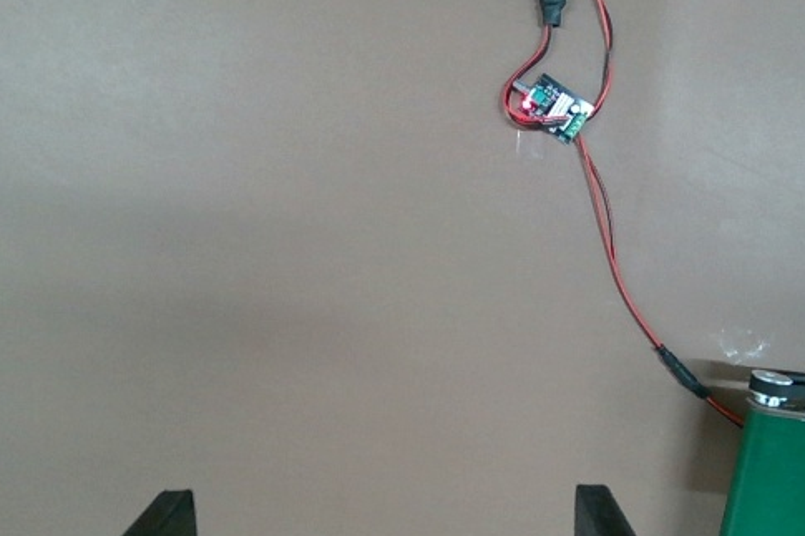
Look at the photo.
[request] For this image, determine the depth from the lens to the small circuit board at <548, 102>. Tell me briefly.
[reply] Approximately 50.9cm.
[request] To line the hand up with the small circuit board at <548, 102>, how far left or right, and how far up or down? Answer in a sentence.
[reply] Move the gripper 10.3cm to the right and 15.6cm up.
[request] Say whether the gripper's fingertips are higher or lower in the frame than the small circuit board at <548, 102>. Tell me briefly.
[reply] In the frame, the gripper's fingertips appear lower than the small circuit board at <548, 102>.
